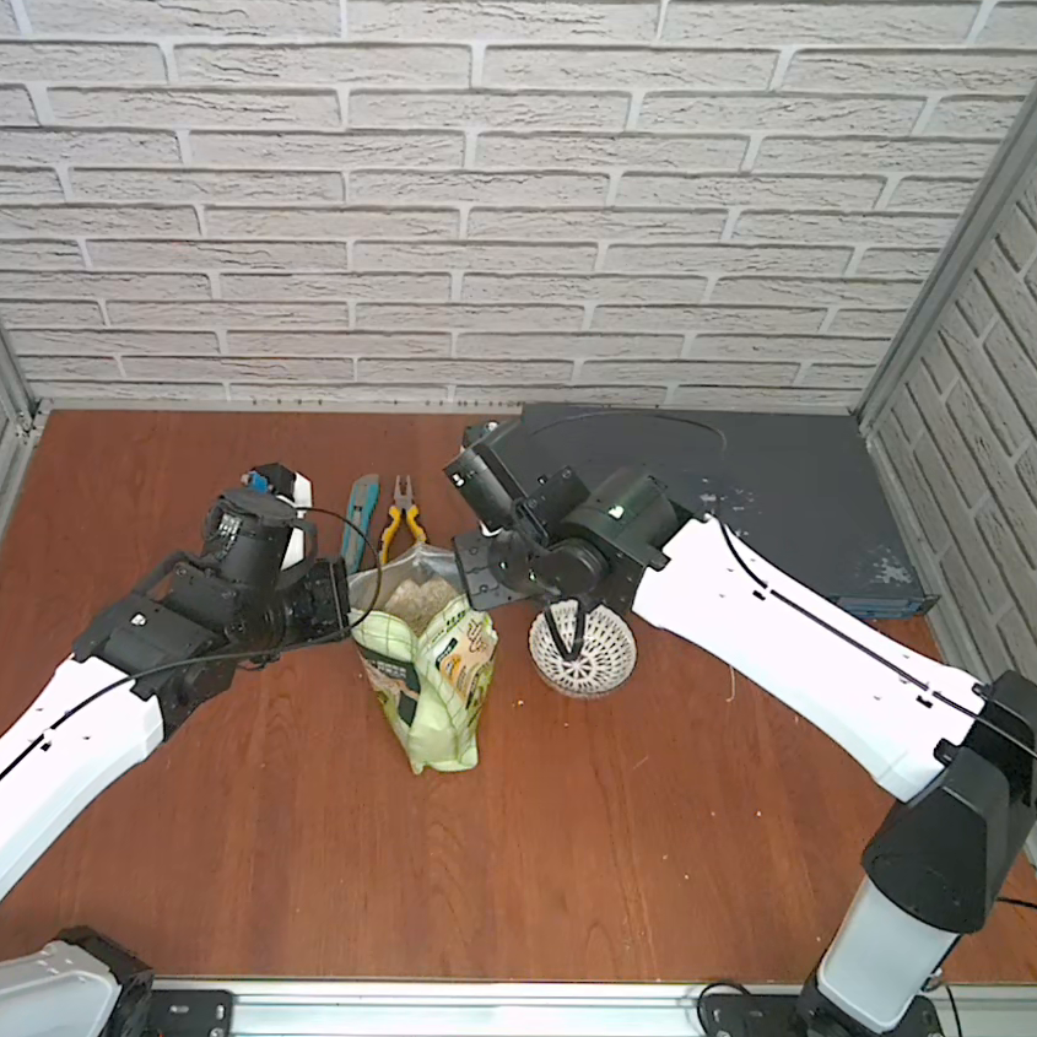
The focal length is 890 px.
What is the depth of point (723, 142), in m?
0.971
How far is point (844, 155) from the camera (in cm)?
98.0
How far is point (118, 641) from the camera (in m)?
0.543
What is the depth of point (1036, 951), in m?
0.809
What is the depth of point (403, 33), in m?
0.880
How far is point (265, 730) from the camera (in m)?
0.936
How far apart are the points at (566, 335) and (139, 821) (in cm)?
78.0
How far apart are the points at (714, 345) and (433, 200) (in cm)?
44.0
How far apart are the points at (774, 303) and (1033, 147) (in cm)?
30.4
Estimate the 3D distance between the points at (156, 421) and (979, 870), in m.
1.051
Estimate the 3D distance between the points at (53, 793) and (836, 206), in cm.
101.4
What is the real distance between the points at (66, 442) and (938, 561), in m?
1.149
